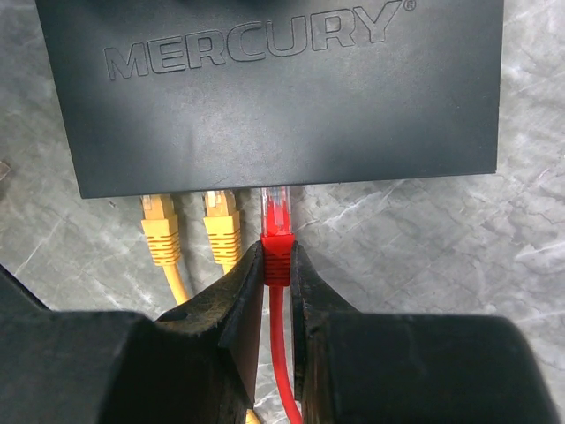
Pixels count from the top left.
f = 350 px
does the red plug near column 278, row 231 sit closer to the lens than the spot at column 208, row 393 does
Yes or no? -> no
